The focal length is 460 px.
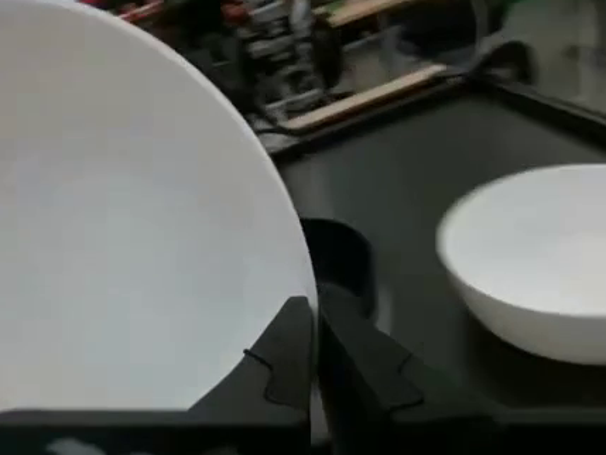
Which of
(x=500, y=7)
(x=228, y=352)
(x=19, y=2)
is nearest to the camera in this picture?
(x=19, y=2)

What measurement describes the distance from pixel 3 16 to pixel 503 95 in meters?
0.648

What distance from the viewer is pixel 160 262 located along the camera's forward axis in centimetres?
14.1

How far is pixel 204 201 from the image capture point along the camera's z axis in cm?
13.0

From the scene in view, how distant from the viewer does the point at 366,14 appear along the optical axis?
7.520 ft

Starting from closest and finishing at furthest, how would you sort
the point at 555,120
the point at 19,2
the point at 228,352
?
the point at 19,2 < the point at 228,352 < the point at 555,120

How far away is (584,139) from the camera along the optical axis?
0.499 m

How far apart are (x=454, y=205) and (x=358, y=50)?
3175mm

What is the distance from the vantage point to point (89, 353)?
0.145 m

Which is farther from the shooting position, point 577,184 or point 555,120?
point 555,120

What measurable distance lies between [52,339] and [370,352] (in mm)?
119

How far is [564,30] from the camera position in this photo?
11.186 ft

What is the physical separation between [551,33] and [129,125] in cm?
402.1

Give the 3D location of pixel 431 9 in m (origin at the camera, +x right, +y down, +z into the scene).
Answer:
(0.736, -1.261, 2.731)

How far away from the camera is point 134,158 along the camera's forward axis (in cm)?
13.2

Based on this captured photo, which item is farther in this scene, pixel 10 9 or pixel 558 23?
pixel 558 23

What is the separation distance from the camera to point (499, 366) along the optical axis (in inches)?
11.84

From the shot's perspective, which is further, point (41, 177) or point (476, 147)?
point (476, 147)

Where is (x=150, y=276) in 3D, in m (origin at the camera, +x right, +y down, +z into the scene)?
(-0.049, 0.016, 0.142)

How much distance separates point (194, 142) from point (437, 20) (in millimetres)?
2971

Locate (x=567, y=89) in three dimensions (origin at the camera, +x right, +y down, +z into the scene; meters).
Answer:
(1.438, -0.753, 2.628)

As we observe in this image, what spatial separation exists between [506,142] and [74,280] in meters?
0.513

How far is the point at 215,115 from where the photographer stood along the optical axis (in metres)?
0.111
